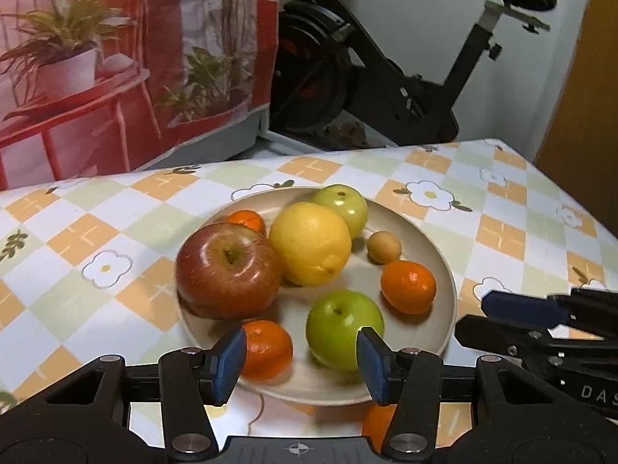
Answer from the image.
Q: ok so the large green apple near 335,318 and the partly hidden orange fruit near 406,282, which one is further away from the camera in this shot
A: the partly hidden orange fruit
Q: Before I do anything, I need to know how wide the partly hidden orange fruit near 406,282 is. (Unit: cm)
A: 4.0 cm
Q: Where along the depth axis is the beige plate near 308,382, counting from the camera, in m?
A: 0.214 m
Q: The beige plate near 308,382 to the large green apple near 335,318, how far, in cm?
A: 4.8 cm
